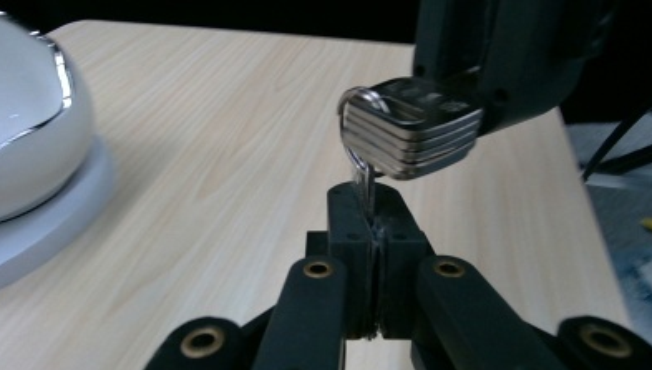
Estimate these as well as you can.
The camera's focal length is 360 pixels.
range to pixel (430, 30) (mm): 80
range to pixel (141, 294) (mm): 197
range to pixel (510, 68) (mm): 66
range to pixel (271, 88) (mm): 354
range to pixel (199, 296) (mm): 196
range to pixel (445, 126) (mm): 65
